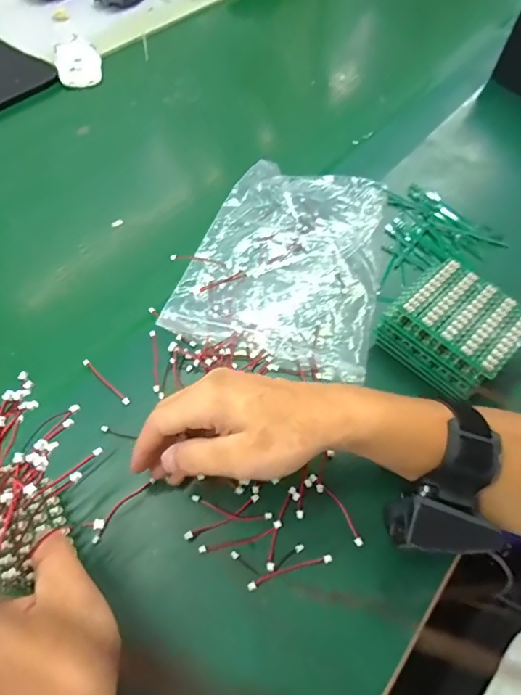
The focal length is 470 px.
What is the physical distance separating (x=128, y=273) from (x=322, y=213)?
1.221 ft

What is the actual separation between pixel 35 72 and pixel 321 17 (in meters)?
0.707

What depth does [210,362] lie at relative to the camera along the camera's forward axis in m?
0.383

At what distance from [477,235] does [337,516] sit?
1.079ft

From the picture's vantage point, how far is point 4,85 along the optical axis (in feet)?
2.055

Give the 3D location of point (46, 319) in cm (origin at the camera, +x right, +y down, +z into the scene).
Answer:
(-33.6, -4.4, 73.0)

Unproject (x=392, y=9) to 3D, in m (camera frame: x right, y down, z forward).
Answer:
(0.429, -1.101, 1.521)

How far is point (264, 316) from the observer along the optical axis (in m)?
0.411

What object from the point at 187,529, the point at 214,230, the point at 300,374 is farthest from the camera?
the point at 214,230

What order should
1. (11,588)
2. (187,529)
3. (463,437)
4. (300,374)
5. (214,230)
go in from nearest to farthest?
(11,588)
(463,437)
(187,529)
(300,374)
(214,230)

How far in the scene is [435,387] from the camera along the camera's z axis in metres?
0.384

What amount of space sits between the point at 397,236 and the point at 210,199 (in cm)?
33.2

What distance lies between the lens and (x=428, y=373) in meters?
0.377

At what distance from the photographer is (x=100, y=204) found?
2.268 ft

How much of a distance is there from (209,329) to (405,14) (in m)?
1.615

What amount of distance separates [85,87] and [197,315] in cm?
42.8

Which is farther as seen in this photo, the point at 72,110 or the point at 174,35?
the point at 174,35

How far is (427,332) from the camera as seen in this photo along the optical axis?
364mm

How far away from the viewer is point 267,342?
1.304ft

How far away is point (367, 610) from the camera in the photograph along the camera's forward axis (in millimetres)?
305

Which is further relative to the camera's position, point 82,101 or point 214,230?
point 82,101

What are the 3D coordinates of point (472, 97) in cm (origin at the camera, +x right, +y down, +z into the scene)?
(27.8, -32.7, 61.0)

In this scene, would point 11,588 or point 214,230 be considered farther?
point 214,230
